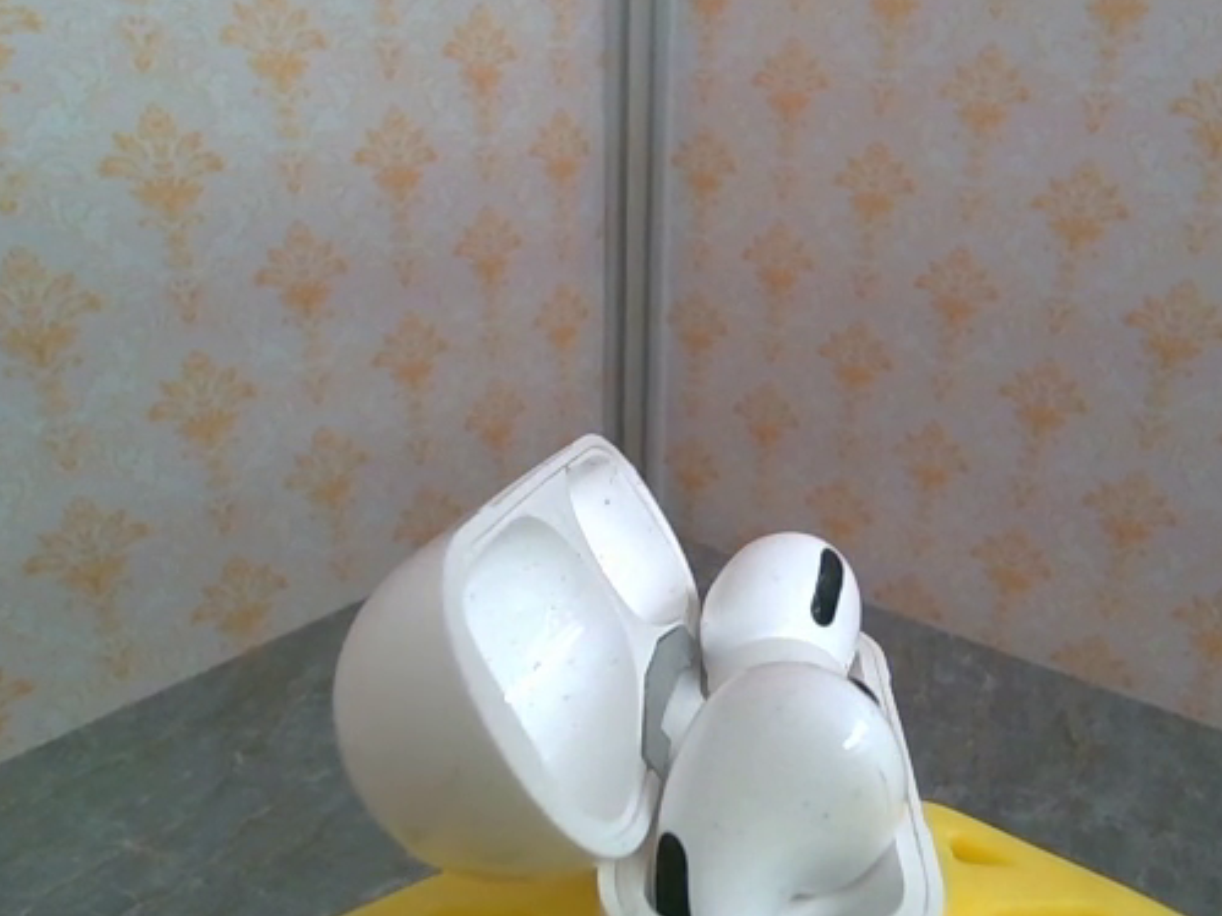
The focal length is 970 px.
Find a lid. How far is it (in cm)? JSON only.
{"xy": [530, 613], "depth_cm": 6.0}
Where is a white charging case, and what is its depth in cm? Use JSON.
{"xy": [515, 662], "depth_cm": 5.5}
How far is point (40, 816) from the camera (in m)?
0.455
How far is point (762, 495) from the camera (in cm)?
79.8
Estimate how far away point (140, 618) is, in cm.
53.1
